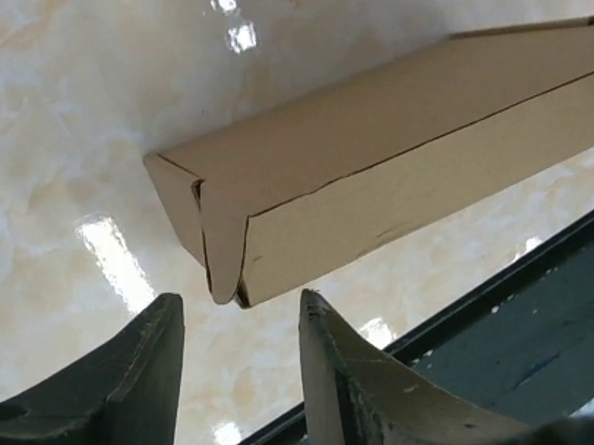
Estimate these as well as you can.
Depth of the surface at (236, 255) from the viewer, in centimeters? 16.3cm
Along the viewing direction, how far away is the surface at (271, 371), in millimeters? 326mm
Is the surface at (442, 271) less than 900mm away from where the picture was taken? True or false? True
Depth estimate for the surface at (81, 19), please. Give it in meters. 0.245m
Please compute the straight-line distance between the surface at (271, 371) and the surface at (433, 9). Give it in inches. 8.6in
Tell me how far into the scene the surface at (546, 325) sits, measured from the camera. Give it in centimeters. 40.3cm
